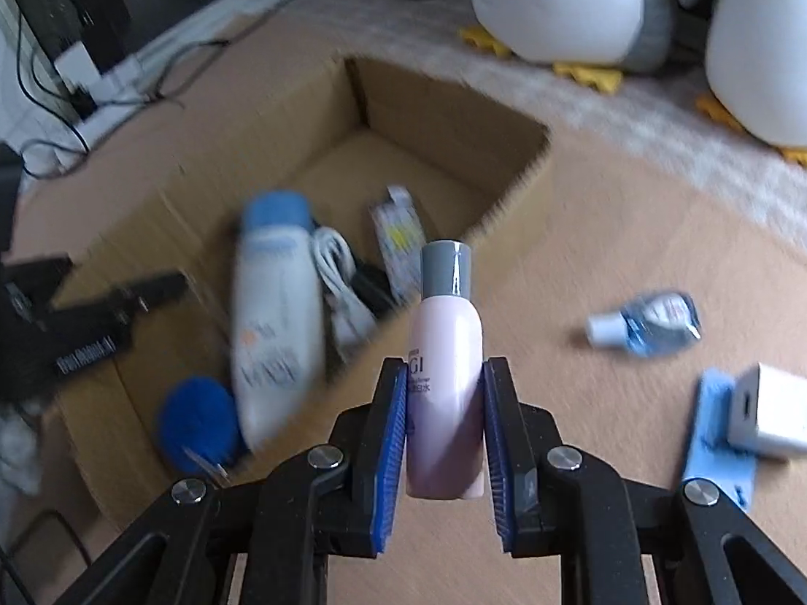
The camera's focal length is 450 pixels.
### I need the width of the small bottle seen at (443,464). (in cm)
Around 1.8 cm across.

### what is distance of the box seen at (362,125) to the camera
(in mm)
I'd estimate 312 mm.

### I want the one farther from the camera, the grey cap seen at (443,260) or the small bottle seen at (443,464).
I think the grey cap.

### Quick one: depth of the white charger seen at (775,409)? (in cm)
Roughly 14.6 cm.

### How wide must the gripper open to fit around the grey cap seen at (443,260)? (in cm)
I'd put it at 1.3 cm.

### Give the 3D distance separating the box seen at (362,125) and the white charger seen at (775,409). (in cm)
Close to 30.6 cm.

